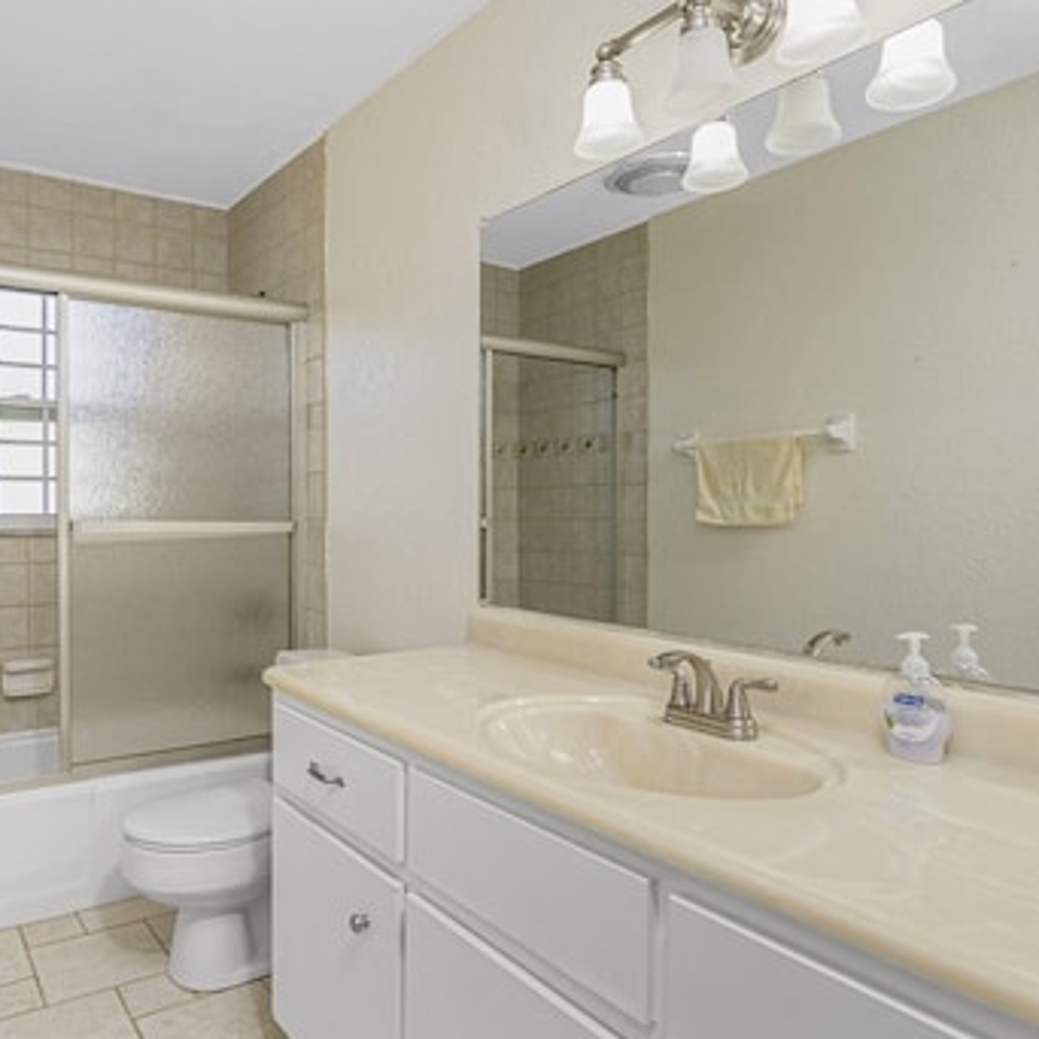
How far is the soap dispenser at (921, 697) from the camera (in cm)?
110.3
